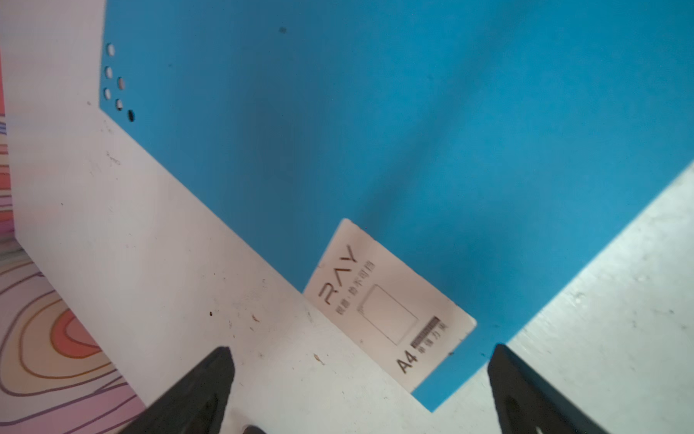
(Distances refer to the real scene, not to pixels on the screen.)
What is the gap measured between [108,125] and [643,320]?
0.388 meters

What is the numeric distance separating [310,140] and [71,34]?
0.843 ft

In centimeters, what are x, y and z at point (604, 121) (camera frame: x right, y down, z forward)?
(9.3, -3.2, 8.9)

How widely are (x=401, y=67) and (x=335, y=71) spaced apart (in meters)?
0.033

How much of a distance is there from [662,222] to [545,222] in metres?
0.038

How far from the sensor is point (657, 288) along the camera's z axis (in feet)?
0.331

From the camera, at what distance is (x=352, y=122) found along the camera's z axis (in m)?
0.130

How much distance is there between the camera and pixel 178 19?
165mm

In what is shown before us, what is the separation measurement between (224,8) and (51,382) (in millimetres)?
553

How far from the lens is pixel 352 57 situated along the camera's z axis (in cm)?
12.3

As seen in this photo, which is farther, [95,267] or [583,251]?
[95,267]

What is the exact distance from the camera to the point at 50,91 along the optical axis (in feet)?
0.904

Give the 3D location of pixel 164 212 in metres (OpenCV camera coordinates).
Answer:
(-0.163, -0.004, 0.239)

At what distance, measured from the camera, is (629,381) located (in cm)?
11.4

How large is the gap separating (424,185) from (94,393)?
22.65 inches

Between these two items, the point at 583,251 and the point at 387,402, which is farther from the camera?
the point at 387,402

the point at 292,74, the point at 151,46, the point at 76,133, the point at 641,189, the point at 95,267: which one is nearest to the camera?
the point at 641,189

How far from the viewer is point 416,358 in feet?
0.510

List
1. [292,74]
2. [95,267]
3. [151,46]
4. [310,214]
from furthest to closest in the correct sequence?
[95,267]
[151,46]
[310,214]
[292,74]

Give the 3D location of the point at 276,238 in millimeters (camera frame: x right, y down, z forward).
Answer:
(-49, 14, 184)

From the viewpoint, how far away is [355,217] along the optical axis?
5.75 inches

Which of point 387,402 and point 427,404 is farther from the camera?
point 387,402

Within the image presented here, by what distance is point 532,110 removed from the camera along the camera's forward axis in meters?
0.097
